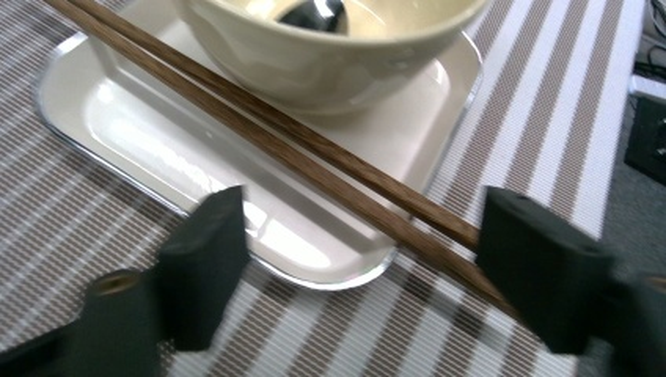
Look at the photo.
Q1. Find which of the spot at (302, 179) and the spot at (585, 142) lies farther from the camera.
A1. The spot at (585, 142)

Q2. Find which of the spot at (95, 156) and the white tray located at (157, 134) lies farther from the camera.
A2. The white tray located at (157, 134)

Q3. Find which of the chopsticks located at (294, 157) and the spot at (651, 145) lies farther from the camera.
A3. The spot at (651, 145)

